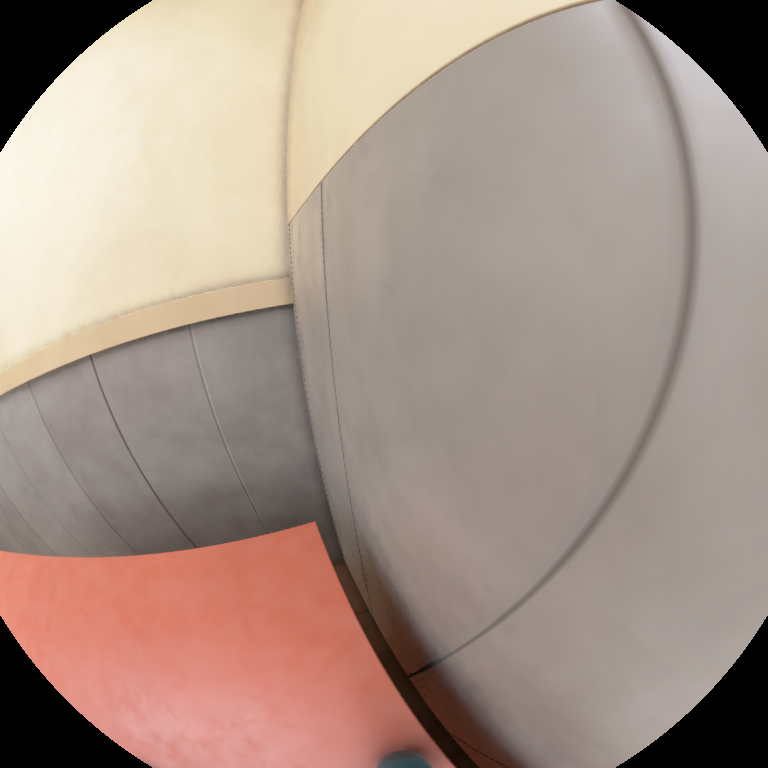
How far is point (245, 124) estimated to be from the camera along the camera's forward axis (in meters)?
0.340

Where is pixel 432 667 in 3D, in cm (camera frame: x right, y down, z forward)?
(7.8, 45.5, 25.6)

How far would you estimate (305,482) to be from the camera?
793mm

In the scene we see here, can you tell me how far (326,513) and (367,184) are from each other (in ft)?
3.209

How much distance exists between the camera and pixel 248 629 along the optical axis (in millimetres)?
189

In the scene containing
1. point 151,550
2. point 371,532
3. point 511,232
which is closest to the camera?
point 511,232

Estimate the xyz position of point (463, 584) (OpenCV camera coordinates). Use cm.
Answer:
(5.3, 13.3, 14.0)

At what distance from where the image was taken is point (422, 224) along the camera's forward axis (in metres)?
0.109

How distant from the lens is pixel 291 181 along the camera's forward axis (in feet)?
1.301

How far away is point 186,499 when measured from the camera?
62.1 centimetres

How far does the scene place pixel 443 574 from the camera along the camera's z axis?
164 mm

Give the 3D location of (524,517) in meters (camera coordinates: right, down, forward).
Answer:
(0.056, 0.053, 0.089)

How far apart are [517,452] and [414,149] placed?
143 millimetres

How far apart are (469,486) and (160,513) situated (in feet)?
3.177

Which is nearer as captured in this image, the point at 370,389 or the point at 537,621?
the point at 537,621

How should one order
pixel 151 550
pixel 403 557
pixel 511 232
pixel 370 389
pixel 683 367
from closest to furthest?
pixel 683 367 < pixel 511 232 < pixel 370 389 < pixel 403 557 < pixel 151 550

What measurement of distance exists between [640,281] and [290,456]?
80.3 cm

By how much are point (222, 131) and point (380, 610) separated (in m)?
1.217

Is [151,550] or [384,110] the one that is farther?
[151,550]

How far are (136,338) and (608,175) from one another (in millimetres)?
713

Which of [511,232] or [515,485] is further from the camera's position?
[515,485]

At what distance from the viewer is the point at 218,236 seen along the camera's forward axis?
1.442 feet

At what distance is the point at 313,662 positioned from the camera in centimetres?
16.6
